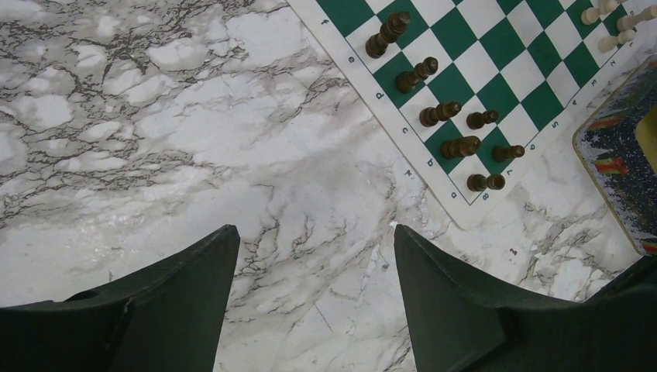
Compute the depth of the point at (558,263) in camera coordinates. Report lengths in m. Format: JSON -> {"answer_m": 0.343}
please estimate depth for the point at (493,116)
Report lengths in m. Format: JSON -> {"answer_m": 0.287}
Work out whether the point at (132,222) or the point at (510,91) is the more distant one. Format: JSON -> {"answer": "point at (510,91)"}
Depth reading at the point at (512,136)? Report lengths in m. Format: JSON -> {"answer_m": 0.325}
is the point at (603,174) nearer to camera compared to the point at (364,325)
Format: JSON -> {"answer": false}
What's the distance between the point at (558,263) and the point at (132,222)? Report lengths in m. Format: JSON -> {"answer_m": 0.394}
